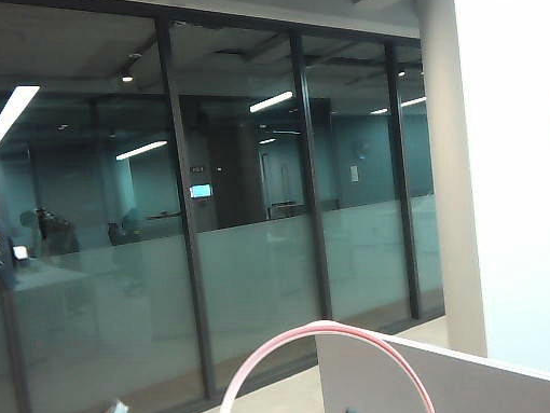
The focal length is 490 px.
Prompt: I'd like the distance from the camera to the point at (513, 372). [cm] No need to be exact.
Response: 65

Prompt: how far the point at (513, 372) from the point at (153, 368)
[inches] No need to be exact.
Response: 109

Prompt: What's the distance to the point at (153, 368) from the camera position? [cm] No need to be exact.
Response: 308

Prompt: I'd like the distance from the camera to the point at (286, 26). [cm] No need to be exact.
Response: 383

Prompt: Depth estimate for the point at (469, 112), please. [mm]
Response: 2033

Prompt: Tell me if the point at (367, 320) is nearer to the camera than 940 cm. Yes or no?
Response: Yes.

